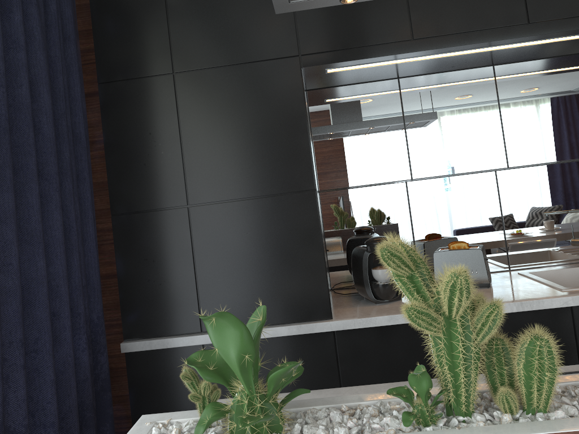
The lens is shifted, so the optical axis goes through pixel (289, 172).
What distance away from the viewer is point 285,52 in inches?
87.3

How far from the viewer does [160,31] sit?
226 centimetres

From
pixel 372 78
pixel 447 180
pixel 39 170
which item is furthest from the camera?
pixel 447 180

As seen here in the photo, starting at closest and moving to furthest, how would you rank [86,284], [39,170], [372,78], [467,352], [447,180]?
[467,352] → [39,170] → [86,284] → [372,78] → [447,180]

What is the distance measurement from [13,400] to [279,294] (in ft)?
3.41

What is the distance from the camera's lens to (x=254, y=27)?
7.33 ft

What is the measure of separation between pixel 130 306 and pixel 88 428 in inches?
19.7

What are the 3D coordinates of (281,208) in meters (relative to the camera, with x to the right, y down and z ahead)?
(-0.04, 0.16, 2.19)

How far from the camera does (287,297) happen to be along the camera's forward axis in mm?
2167

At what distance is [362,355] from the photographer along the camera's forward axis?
7.00ft

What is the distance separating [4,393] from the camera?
152 centimetres

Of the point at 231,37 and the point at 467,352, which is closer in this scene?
the point at 467,352

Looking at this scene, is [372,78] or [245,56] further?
[372,78]

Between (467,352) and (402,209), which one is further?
(402,209)

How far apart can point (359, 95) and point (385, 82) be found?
15 centimetres

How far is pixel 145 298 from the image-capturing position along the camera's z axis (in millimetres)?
2211

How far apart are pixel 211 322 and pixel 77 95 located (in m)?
1.75

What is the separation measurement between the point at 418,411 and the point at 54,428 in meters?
1.44

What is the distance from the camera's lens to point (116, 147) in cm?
225

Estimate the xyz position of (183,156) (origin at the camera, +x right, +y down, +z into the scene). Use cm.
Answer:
(-48, -7, 224)

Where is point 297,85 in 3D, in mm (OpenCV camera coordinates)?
(34, -387, 2208)

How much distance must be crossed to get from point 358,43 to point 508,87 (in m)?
0.95

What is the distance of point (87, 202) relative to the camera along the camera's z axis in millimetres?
2133
